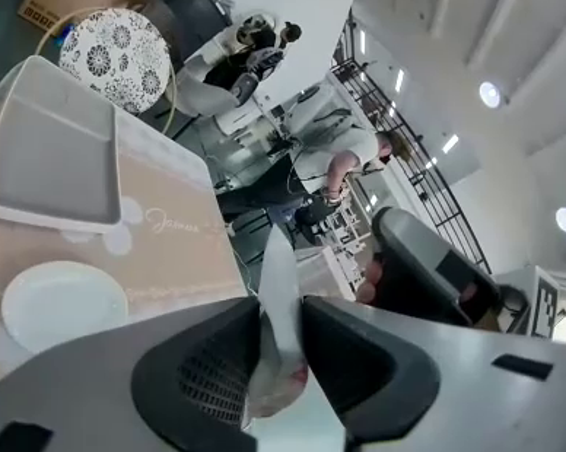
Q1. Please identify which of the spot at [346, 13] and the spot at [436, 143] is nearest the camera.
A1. the spot at [346, 13]

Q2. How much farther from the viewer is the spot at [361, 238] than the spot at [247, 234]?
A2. ~3.08 metres

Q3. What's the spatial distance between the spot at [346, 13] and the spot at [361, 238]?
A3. ~4.91 metres

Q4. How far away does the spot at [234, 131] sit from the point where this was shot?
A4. ~3.47 metres

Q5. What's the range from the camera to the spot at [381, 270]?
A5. ~0.15 metres

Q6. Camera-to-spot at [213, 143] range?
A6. ~2.91 metres

